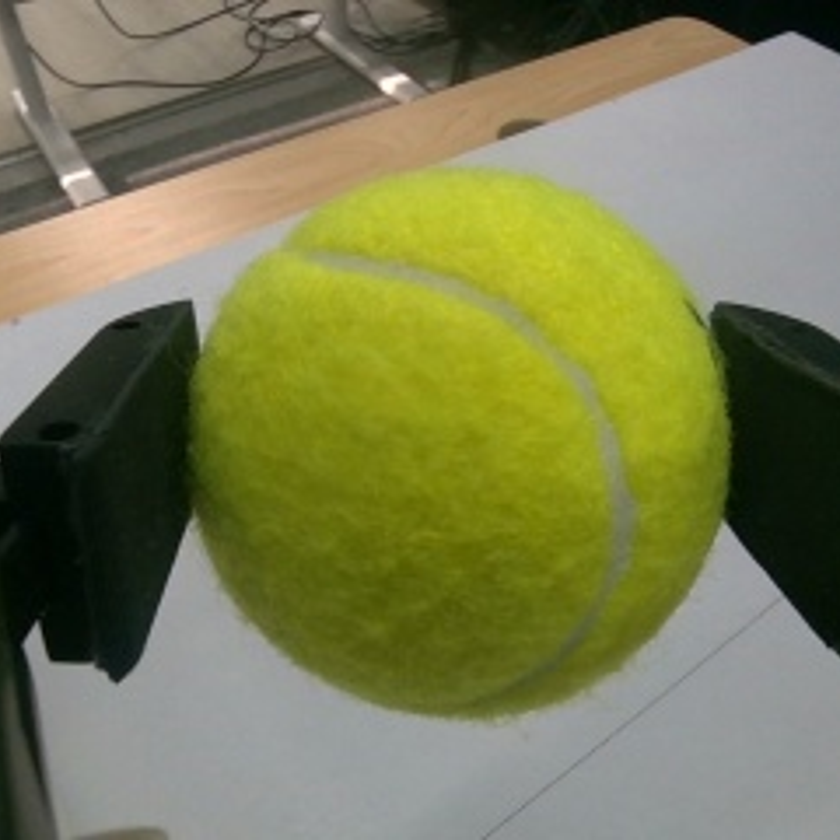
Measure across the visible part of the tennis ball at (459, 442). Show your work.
True span ≈ 6.5 cm
Endpoints: (194, 442), (726, 442)
Span in the image = 726 - 194 = 532 px
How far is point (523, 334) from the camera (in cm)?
7.9
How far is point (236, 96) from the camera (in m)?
1.771
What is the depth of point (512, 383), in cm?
7.9
